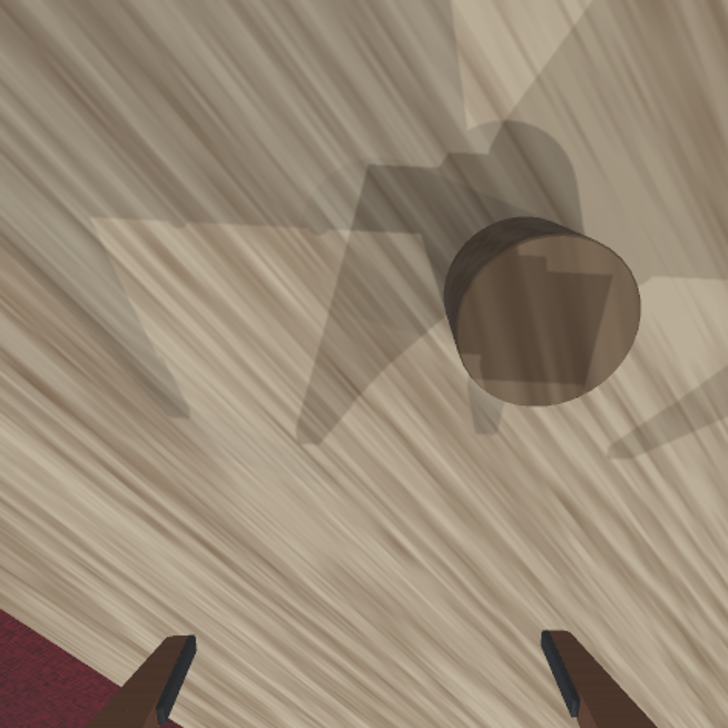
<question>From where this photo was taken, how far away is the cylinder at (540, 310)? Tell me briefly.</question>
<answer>10.2 cm from the camera.</answer>
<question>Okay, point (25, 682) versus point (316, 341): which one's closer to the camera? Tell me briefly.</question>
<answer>Closer: point (316, 341)</answer>
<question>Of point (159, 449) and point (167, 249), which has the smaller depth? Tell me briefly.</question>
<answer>Point (167, 249) is closer to the camera.</answer>
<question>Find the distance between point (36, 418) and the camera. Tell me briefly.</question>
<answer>I'd estimate 15.7 cm.</answer>
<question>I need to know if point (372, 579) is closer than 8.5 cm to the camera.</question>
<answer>no</answer>
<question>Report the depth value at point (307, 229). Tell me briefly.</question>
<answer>Approximately 12.7 cm.</answer>
